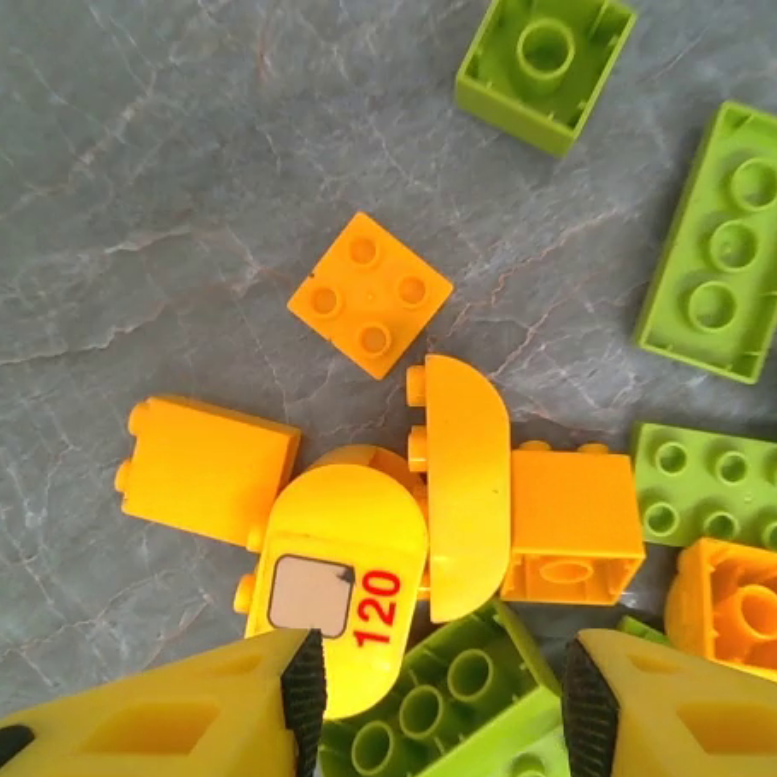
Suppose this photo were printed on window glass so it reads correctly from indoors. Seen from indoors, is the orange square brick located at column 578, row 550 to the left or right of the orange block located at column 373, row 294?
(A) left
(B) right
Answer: B
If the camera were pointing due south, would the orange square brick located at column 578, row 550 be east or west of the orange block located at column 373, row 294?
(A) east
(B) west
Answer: B
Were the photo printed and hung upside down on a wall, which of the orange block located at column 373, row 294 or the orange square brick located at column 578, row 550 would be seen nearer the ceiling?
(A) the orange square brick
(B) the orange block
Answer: A
